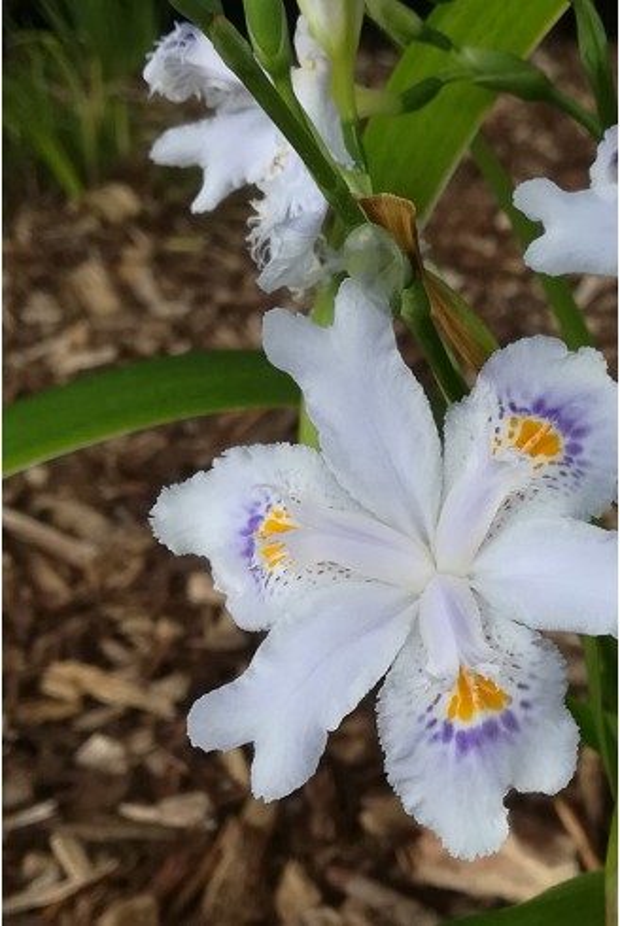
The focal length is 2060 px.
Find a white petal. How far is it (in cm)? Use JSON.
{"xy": [280, 531], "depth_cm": 19.8}
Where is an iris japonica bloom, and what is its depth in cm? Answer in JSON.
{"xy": [252, 150], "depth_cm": 23.2}
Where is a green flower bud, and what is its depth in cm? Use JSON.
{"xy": [505, 72], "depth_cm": 22.6}
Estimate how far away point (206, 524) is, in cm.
20.1
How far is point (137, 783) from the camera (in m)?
0.321
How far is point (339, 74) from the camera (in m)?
0.217
